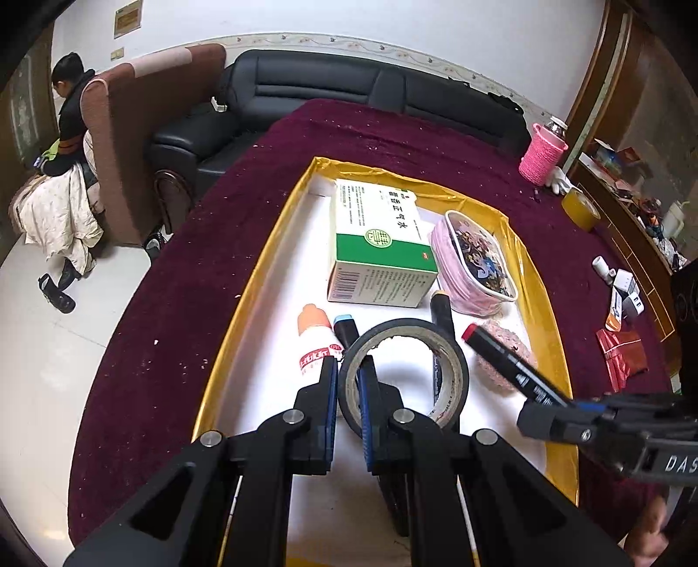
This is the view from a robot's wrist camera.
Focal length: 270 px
- depth of the surface at <383, 365>: 16.8cm
- the surface at <334, 368> distance from viewpoint: 10.9cm
- the surface at <336, 247> distance to camera: 16.4cm
